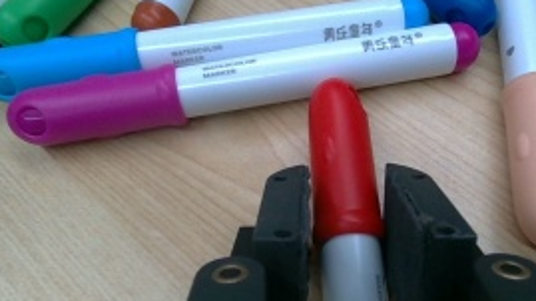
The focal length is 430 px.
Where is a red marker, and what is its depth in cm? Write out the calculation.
Position in the image: (347, 210)
Opposite edges: (321, 248), (376, 243)
Span in the image = sqrt((376 - 321)^2 + (248 - 243)^2) = 55 px
Actual span: about 1.1 cm
Depth = focal length * actual span / span in the image = 430 * 1.1 / 55 = 8.6 cm
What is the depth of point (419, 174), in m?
0.090
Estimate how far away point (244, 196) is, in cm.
12.0
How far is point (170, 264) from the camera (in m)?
0.111
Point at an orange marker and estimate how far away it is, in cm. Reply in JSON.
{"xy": [162, 8], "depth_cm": 13.6}
